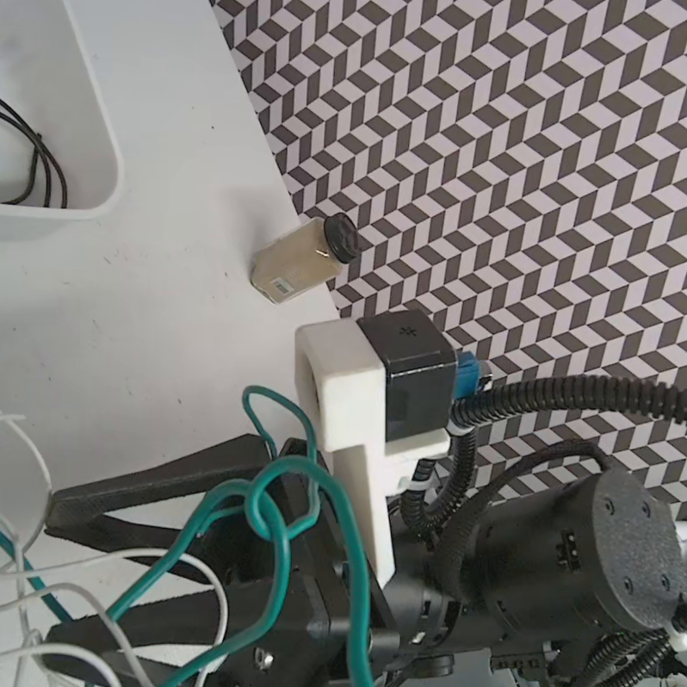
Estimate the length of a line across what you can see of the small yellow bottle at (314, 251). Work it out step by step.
Actual size ≈ 11.2 cm
Opposite edges: (255, 287), (355, 228)
Size in the image = √((355 − 255)² + (287 − 228)²) = 116 px
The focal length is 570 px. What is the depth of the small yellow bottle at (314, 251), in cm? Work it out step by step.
Depth = focal length × actual size ÷ size in the image = 570 × 11.2 ÷ 116 = 55.0 cm
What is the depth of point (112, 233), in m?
0.457
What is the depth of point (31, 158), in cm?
40.2
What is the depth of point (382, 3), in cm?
61.7
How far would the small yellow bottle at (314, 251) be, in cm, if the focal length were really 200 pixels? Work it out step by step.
Depth = focal length × actual size ÷ size in the image = 200 × 11.2 ÷ 116 = 19.3 cm
